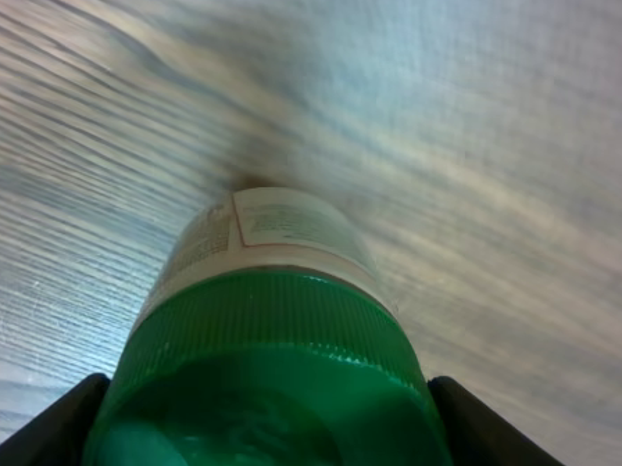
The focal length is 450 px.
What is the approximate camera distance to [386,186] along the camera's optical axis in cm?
18.8

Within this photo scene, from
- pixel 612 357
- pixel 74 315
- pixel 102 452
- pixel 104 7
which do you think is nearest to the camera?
pixel 102 452

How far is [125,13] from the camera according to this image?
0.528ft

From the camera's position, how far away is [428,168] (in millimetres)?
188

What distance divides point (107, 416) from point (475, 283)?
0.564 feet

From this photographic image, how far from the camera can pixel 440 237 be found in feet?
0.65

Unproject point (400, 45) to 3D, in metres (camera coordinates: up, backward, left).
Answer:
(0.071, -0.172, -0.034)

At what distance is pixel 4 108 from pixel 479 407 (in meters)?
0.19

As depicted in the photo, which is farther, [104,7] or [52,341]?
[52,341]

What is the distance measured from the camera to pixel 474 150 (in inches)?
7.36

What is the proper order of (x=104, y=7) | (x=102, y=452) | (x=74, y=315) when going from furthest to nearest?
1. (x=74, y=315)
2. (x=104, y=7)
3. (x=102, y=452)

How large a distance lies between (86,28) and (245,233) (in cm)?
11.7

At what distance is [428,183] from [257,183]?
2.78 inches

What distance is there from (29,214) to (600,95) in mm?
236

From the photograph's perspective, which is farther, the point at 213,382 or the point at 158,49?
the point at 158,49

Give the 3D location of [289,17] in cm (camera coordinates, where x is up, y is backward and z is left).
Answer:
(8.0, -16.6, 0.8)

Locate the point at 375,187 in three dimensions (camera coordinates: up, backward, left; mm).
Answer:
(19, -188, -26)

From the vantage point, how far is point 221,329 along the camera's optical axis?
7.4 centimetres

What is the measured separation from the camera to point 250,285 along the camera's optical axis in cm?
8.4

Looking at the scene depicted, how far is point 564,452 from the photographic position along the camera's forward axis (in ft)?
0.78

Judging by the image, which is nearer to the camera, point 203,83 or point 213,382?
point 213,382

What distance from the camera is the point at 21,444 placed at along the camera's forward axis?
2.44 inches

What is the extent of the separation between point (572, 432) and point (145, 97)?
25.7 cm
